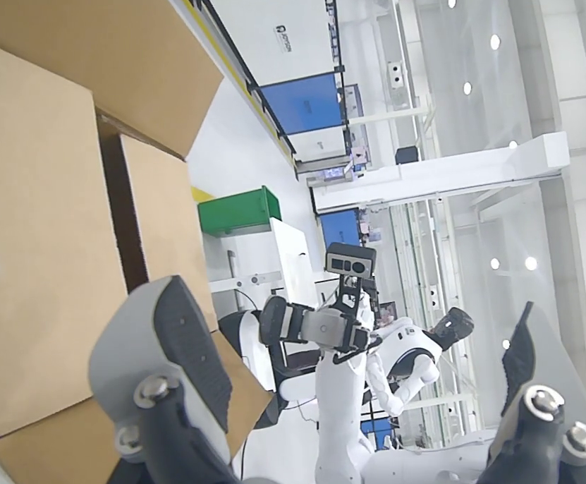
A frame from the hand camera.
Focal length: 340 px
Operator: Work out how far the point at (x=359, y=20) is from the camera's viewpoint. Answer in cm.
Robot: 625.5 cm
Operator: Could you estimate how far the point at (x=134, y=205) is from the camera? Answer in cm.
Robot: 36.5 cm
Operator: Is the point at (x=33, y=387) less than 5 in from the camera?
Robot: nope
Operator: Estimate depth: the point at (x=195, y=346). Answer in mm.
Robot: 102 mm
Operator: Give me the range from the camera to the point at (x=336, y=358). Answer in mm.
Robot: 429 mm
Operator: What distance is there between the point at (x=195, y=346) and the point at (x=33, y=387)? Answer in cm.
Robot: 18.6 cm
